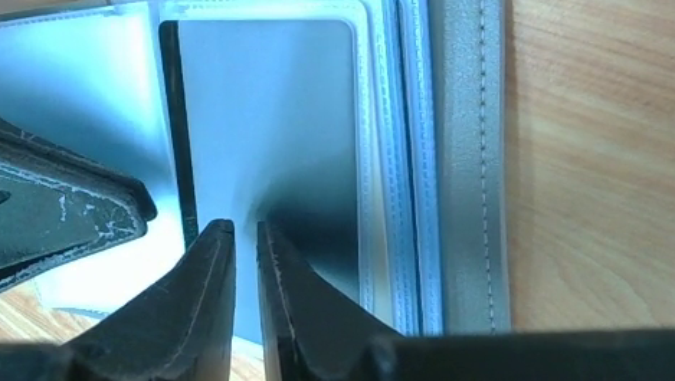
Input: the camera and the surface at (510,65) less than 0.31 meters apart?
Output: Yep.
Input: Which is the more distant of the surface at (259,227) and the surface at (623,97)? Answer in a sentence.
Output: Between the surface at (259,227) and the surface at (623,97), the more distant from the lens is the surface at (259,227).
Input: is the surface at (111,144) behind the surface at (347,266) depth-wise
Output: Yep.
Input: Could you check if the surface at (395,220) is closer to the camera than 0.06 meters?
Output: Nope.
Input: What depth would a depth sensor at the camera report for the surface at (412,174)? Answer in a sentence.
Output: The surface at (412,174) appears at a camera distance of 0.138 meters.
